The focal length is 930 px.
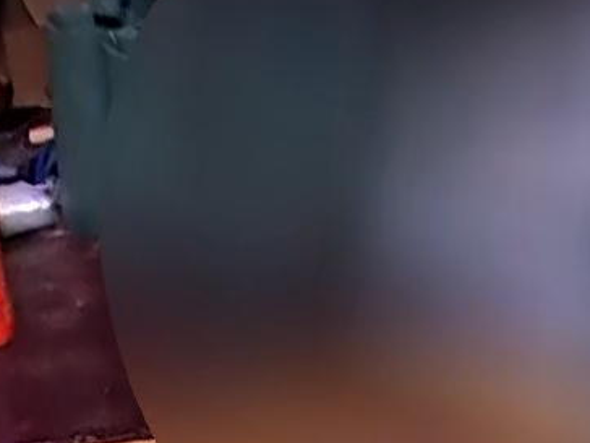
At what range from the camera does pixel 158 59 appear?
2.901 ft

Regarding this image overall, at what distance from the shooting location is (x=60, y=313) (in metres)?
0.92

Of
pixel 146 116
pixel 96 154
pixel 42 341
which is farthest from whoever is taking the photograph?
pixel 96 154

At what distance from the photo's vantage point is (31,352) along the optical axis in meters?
0.86

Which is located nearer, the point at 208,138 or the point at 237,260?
the point at 208,138

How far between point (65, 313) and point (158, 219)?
0.19m

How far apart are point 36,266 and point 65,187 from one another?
14.2 centimetres

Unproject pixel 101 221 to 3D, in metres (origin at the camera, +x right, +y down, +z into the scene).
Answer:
(-0.240, 0.000, 1.144)

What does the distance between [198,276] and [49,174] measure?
258 mm

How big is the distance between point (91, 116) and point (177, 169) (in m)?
0.12

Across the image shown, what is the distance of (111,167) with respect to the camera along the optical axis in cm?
107.1

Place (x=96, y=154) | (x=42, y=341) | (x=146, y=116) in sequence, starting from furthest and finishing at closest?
(x=96, y=154) → (x=146, y=116) → (x=42, y=341)

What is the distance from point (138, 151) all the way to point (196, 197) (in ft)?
0.27

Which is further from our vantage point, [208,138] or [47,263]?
[47,263]

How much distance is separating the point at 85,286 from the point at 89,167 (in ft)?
0.52

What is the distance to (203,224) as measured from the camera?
3.415 feet

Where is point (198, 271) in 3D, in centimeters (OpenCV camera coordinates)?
(-11.5, 6.0, 110.2)

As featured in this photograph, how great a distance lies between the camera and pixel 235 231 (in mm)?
1017

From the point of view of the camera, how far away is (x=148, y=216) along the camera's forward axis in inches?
42.60

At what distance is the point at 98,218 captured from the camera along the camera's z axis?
114.0 cm

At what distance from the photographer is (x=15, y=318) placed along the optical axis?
0.89 m

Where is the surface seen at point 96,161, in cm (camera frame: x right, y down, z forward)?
(-23.0, -6.9, 107.1)

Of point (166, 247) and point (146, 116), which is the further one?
point (166, 247)
